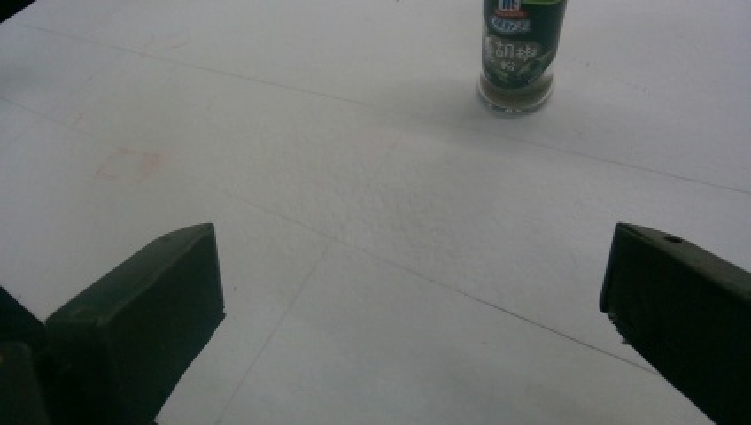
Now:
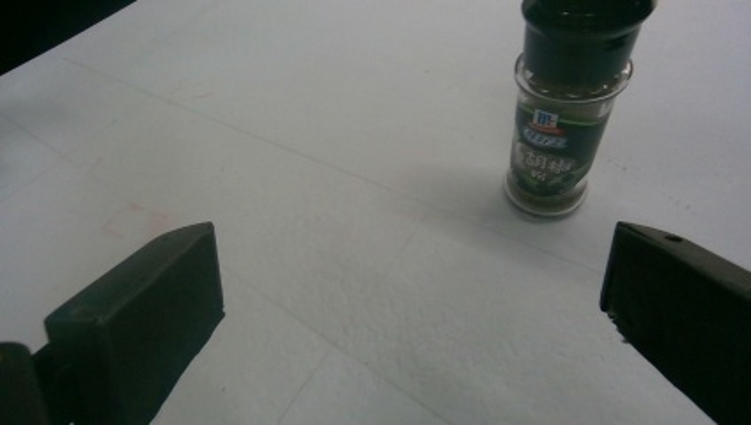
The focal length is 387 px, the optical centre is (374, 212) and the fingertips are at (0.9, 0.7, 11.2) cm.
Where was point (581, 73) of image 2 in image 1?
out of view
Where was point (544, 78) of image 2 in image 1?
out of view
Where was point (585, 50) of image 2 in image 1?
out of view
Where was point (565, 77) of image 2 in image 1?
out of view
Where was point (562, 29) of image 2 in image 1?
out of view
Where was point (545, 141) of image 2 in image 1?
[511, 27]
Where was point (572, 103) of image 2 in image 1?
out of view
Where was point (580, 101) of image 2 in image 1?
out of view
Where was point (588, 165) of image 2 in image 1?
[553, 51]
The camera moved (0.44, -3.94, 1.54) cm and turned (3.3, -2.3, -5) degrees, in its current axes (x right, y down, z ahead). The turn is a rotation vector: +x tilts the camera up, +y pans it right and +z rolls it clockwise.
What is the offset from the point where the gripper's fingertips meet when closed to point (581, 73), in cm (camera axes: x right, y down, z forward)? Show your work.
In image 1: out of view, so can't triangulate
Depth by eye ≈ 13.8 cm
Right of the camera = (x - centre x) * depth / focal length = (581 - 374) * 13.8 / 387 = 7.4 cm
Down from the camera = (y - centre y) * depth / focal length = (73 - 212) * 13.8 / 387 = -5.0 cm
From the fingertips = (right, down, depth) - fingertips = (7.4, -5.0, 13.8) - (0.9, 0.7, 11.2) = (6.5, -5.7, 2.6) cm
Between the fingers? no
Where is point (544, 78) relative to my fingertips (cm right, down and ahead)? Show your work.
In image 1: out of view, so can't triangulate
Depth by eye ≈ 14.5 cm
Right of the camera = (x - centre x) * depth / focal length = (544 - 374) * 14.5 / 387 = 6.4 cm
Down from the camera = (y - centre y) * depth / focal length = (78 - 212) * 14.5 / 387 = -5.0 cm
From the fingertips = (right, down, depth) - fingertips = (6.4, -5.0, 14.5) - (0.9, 0.7, 11.2) = (5.5, -5.7, 3.3) cm
Between the fingers? no
